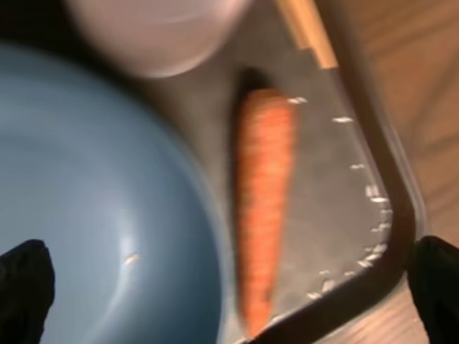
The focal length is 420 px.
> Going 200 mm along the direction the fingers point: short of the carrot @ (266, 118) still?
No.
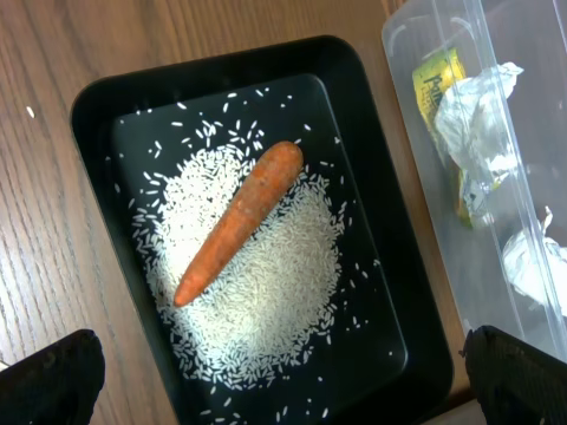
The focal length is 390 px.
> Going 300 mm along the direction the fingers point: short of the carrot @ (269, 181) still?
No.
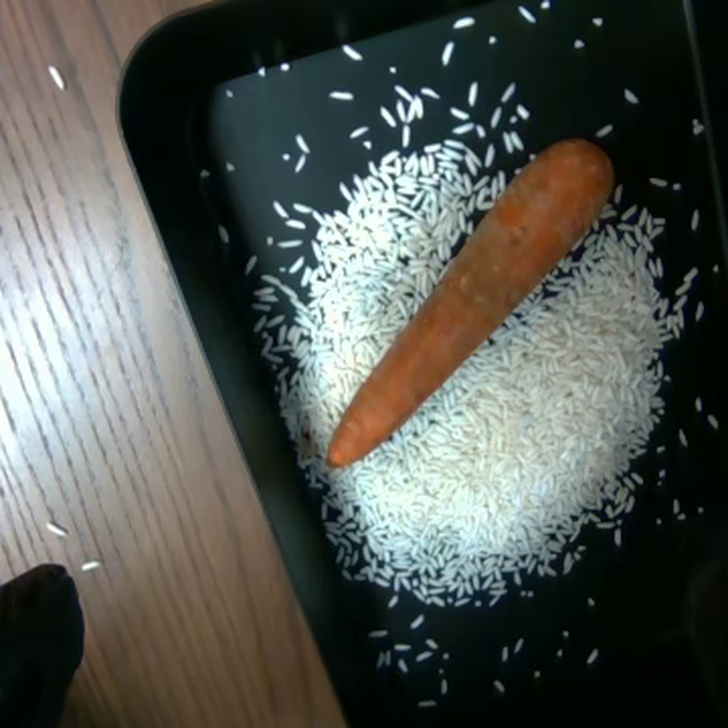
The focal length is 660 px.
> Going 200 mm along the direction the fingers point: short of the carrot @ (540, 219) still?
No.
